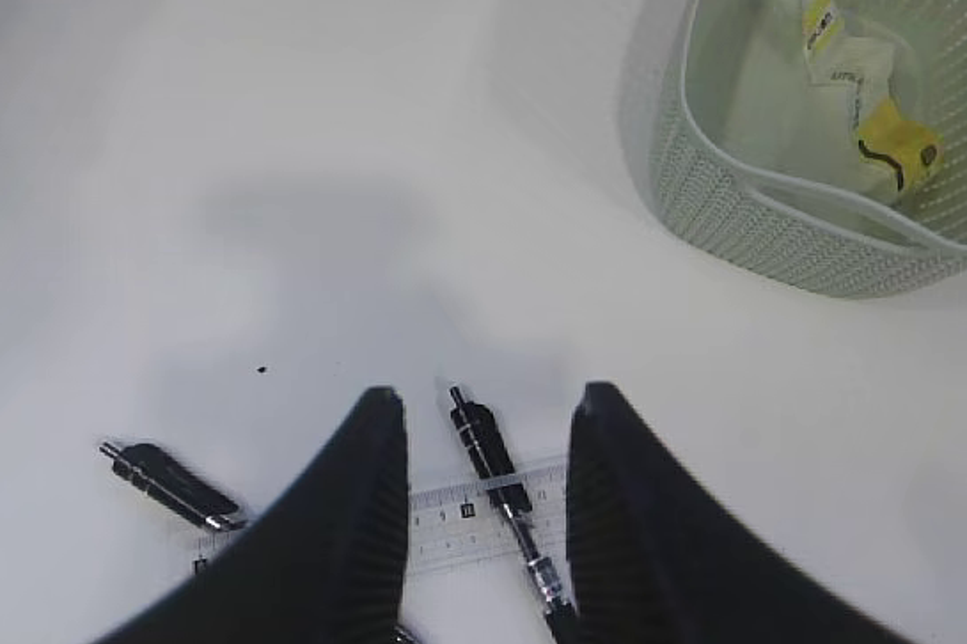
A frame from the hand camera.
The ruler near 472,506: nearer than 40 cm to the end effector's fingertips? Answer yes or no.
Yes.
How far forward until the jaws are level with the basket near 756,219, in centimetres?
21.9
What's the sideways correction so the jaws line up with the basket near 756,219, in centimetres? Positive means right.
11.4
